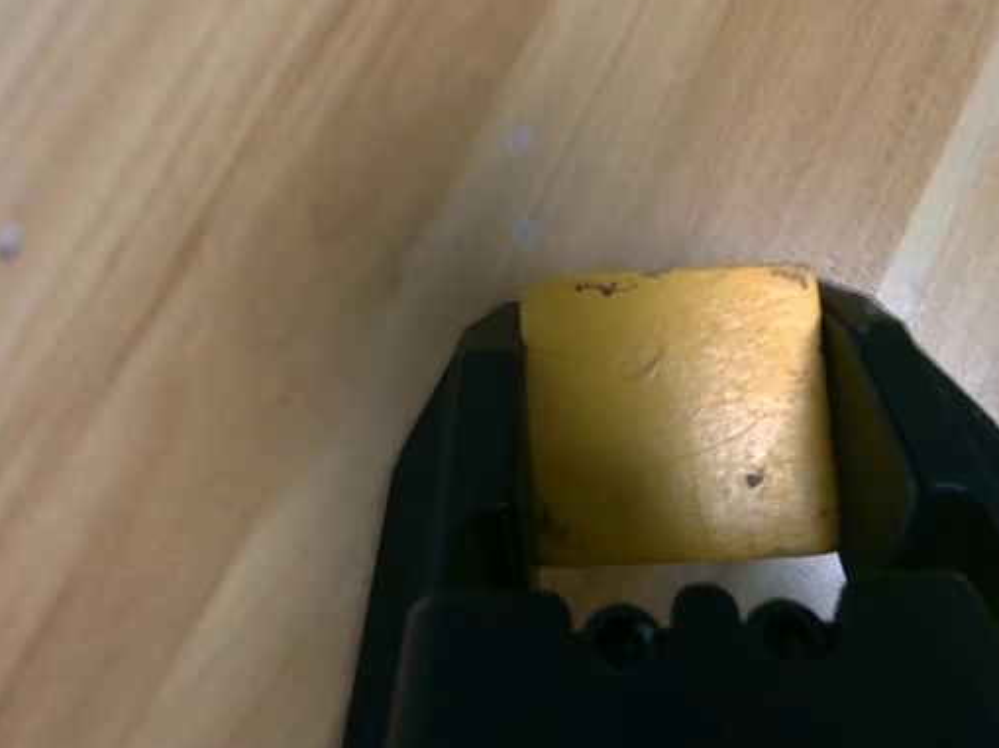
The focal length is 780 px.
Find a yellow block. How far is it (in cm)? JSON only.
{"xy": [682, 417], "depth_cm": 10.6}
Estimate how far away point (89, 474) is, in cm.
13.7
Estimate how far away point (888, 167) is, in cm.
14.3
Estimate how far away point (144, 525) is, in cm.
13.5
